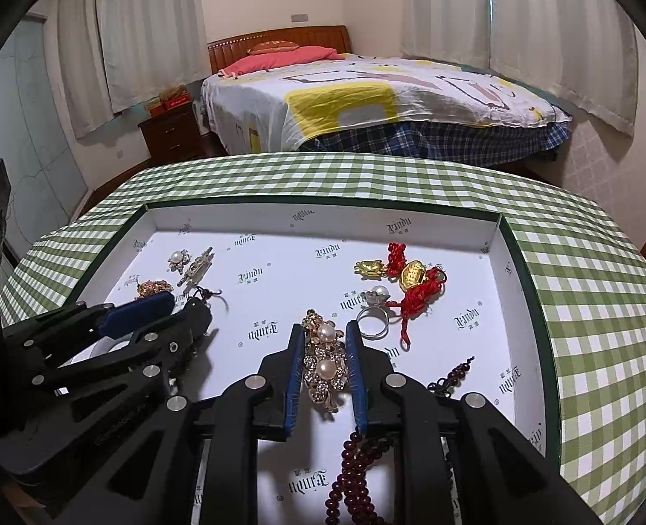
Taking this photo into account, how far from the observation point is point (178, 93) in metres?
1.498

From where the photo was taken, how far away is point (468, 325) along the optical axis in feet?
0.448

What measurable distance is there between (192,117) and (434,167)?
78.67 inches

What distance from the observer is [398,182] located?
29.2 cm

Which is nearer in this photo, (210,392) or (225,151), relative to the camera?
(210,392)

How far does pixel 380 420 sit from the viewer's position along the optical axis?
0.210 feet

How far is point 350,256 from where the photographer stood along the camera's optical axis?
186mm

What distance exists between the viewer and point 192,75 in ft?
5.124

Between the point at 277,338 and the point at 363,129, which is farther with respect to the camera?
the point at 363,129

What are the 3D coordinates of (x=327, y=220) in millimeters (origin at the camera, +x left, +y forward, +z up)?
(-4, 194, 32)

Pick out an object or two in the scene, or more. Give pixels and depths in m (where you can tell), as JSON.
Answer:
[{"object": "gold pearl brooch", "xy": [324, 360], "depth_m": 0.118}, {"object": "pearl ring", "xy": [375, 317]}]

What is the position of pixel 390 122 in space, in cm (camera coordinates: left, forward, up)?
(-12.8, 44.1, 26.9)

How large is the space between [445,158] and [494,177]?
31.2cm

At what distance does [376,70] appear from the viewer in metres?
0.649

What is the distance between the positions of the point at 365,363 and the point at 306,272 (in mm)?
98

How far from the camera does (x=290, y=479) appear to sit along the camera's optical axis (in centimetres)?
9.0

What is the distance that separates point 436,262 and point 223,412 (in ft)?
0.528

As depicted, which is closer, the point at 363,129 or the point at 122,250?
the point at 122,250
